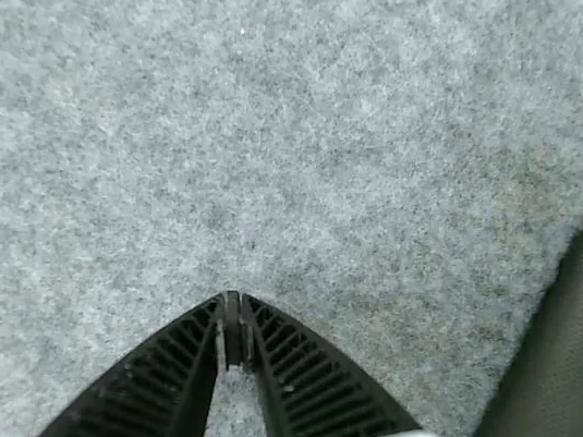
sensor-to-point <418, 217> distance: 147mm
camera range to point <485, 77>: 148mm
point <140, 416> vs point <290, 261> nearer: Point <140, 416>
